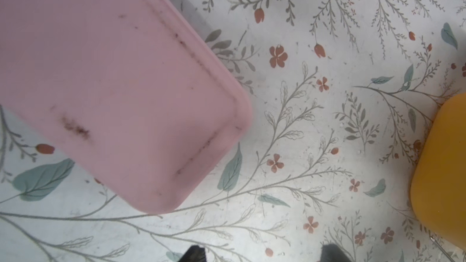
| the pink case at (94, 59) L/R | Left. |
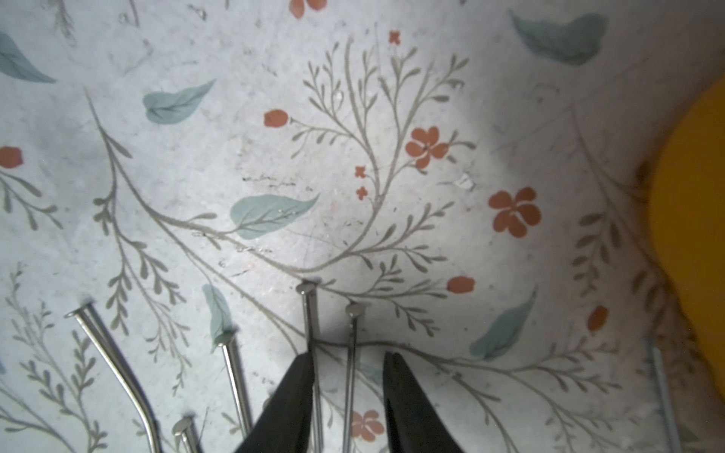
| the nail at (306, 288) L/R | Left. |
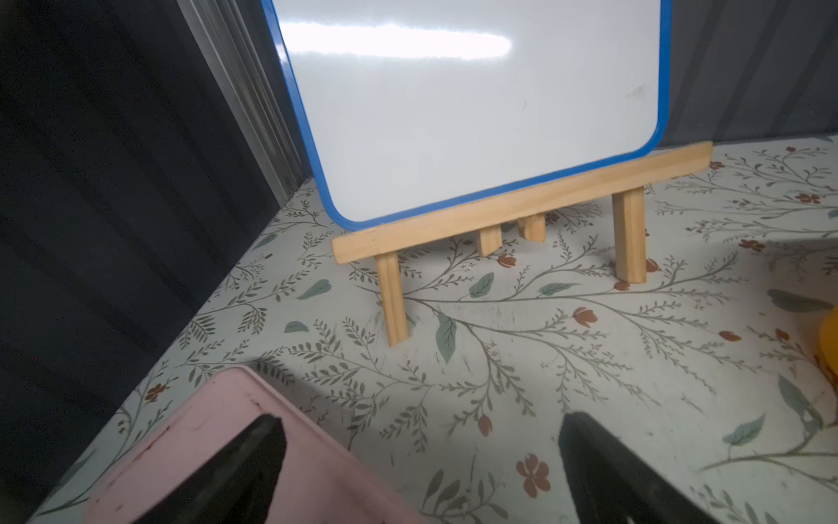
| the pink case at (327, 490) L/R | Left. |
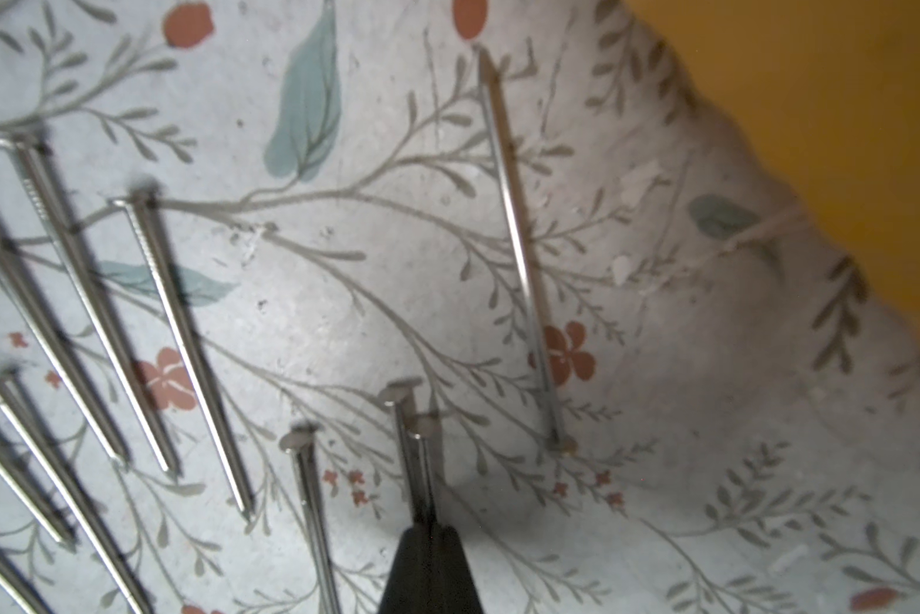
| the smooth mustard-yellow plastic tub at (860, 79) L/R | Right. |
